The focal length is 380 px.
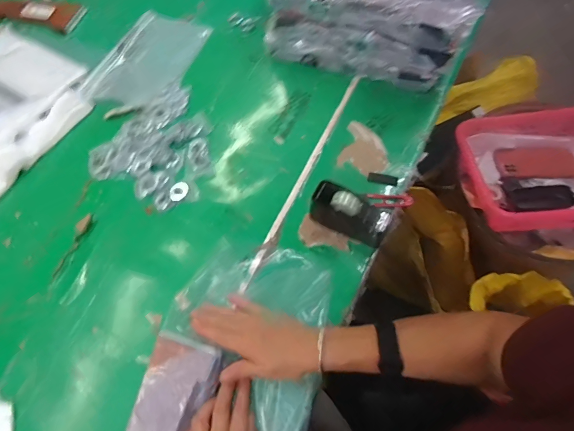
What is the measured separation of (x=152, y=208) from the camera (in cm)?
60.9

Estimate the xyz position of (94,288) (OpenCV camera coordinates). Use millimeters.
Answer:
(-291, 110, 567)

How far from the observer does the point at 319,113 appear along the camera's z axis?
2.135ft

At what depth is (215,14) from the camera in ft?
2.84

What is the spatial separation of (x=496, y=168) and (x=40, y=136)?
883 mm

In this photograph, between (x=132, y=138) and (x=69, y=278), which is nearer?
(x=69, y=278)

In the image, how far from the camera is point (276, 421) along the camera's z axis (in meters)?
0.47

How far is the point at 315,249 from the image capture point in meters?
0.56

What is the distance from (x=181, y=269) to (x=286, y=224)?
0.17m

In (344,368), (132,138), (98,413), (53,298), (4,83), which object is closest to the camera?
(344,368)

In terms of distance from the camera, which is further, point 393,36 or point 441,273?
point 441,273

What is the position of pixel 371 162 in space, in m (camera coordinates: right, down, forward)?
(0.136, -0.085, 0.604)

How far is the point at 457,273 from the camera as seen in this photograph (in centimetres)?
79.6

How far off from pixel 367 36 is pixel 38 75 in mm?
644

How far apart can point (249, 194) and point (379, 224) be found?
0.714ft

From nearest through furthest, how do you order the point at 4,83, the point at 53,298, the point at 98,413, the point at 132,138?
the point at 98,413 < the point at 53,298 < the point at 132,138 < the point at 4,83

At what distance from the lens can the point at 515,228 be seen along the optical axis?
68.9 cm

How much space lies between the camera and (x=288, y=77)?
0.69 metres

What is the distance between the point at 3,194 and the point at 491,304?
3.419ft

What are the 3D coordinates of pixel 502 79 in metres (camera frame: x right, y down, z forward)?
(0.549, -0.345, 0.956)

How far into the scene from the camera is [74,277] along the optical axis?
0.58 m

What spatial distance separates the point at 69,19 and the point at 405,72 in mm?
713
